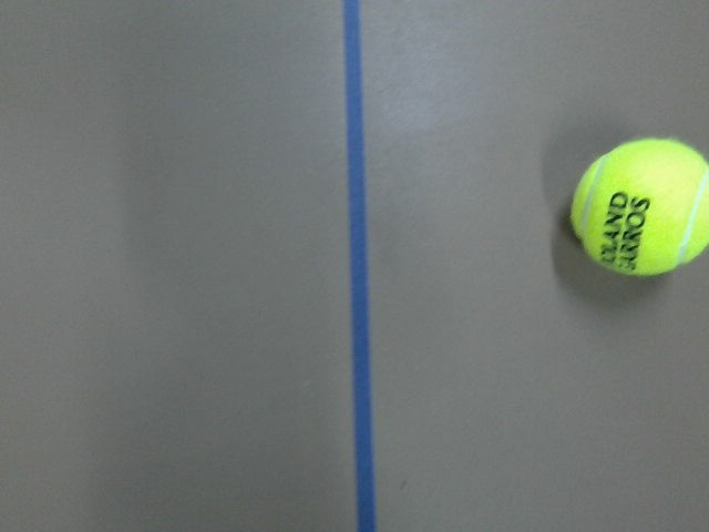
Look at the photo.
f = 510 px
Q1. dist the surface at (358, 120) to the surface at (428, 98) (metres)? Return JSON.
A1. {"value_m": 0.045}

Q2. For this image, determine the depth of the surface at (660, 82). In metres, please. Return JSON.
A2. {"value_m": 0.318}

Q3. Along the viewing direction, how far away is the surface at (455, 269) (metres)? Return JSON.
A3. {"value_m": 0.302}

